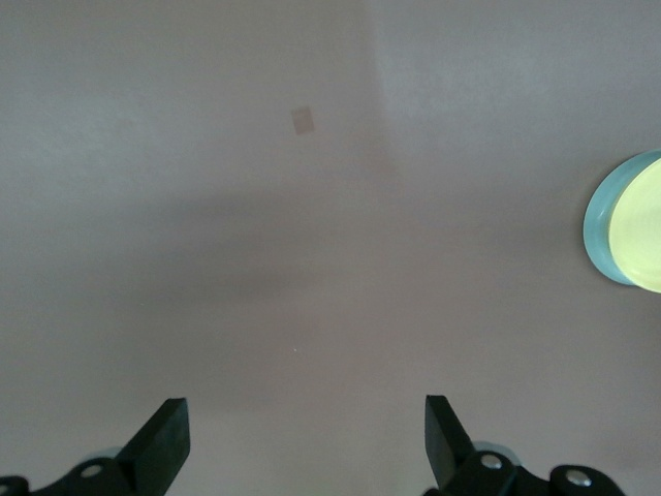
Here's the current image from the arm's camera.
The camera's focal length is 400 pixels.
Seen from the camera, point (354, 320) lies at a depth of 57 centimetres.
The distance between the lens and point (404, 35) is 46 centimetres.
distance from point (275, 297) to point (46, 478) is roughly 52 centimetres
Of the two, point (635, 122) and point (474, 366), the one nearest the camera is point (635, 122).
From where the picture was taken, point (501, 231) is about 52 centimetres away.
